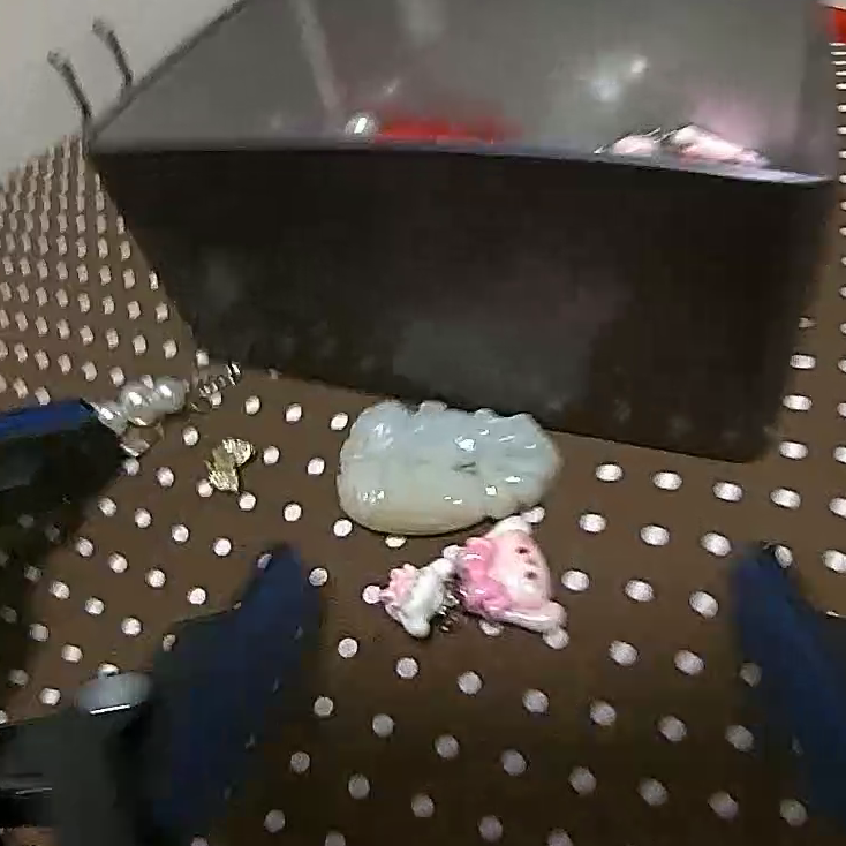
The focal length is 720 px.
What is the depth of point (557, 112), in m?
0.191
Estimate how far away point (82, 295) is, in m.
0.194
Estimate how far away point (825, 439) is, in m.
0.137
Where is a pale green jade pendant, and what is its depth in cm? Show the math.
Pixel: (448, 467)
Edges: (340, 464), (555, 476)
Span in the image = √((555 - 340)² + (476 - 464)²) = 215 px
True span ≈ 4.2 cm
Depth = focal length · true span / span in the image = 720 · 4.2 / 215 = 14.1 cm
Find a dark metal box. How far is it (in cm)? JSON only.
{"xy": [466, 277], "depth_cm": 11.7}
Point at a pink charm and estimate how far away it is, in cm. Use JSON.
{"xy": [500, 582], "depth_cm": 12.0}
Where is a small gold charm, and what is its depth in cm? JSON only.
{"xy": [229, 461], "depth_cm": 14.6}
